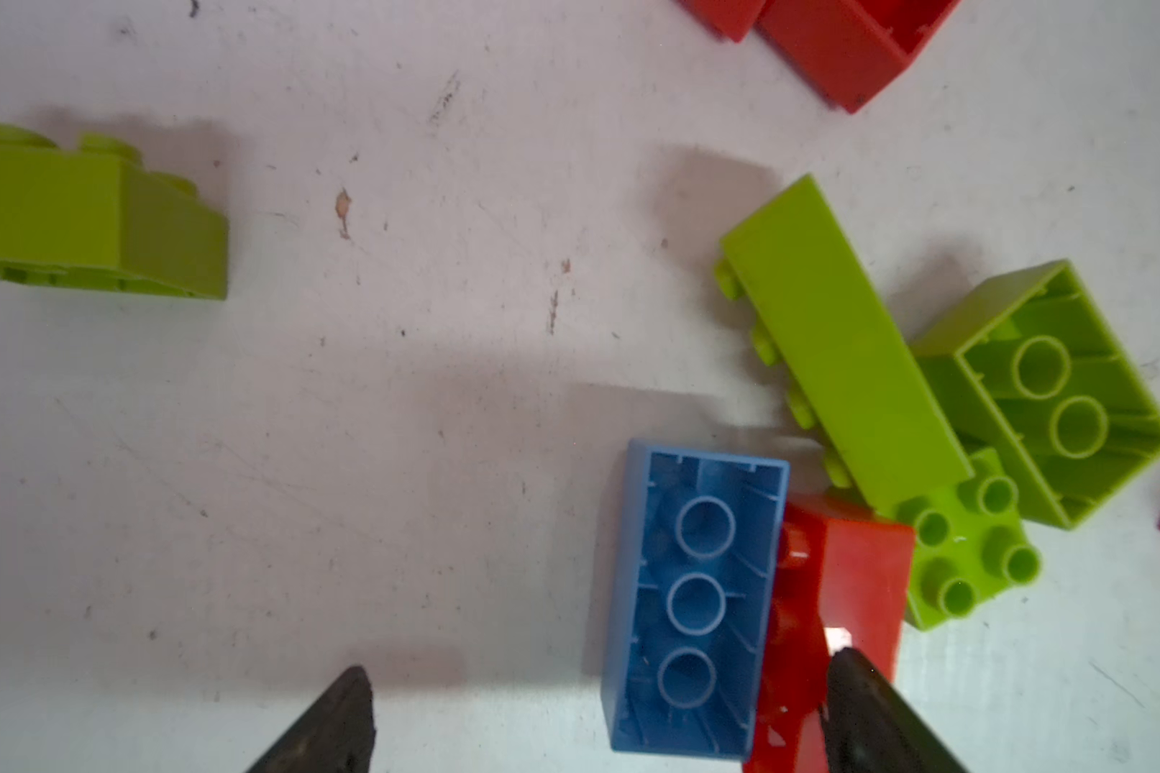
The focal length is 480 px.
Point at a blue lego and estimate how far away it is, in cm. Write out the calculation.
Position in the image: (704, 501)
Edges: (668, 753), (709, 453)
Apparent size = √((709 − 668)² + (753 − 453)²) = 303 px
True size ≈ 6.4 cm
Distance = focal length × true size ÷ apparent size = 480 × 6.4 ÷ 303 = 10.1 cm
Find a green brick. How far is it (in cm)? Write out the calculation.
Position in the image: (823, 328)
Edges: (756, 213), (914, 496)
Apparent size = √((914 − 756)² + (496 − 213)²) = 324 px
True size ≈ 6.3 cm
Distance = focal length × true size ÷ apparent size = 480 × 6.3 ÷ 324 = 9.3 cm
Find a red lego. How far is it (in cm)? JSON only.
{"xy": [843, 552], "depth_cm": 10.0}
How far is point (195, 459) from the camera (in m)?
0.121
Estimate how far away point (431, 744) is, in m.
0.129
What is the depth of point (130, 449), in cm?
12.0
